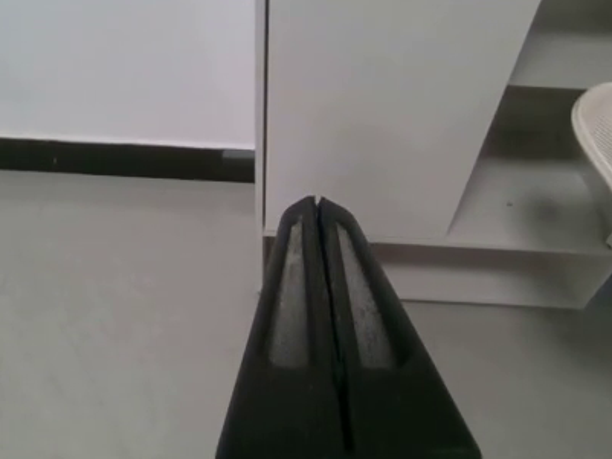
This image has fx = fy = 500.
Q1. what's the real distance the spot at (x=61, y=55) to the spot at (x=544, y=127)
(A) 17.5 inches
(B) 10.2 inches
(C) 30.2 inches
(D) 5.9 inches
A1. C

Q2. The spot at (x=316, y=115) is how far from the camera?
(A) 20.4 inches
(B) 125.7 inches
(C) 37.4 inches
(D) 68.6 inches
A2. A

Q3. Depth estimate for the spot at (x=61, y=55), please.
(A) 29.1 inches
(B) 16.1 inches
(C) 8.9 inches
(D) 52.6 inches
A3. A

